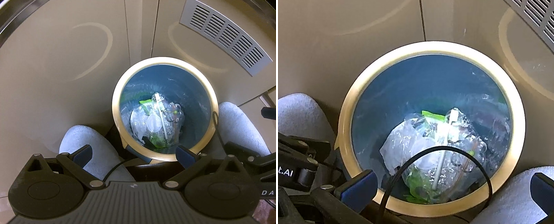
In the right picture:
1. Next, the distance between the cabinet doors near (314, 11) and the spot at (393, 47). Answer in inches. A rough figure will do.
5 in
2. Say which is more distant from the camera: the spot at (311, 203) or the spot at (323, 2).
The spot at (323, 2)
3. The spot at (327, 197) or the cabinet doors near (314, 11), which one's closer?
The spot at (327, 197)
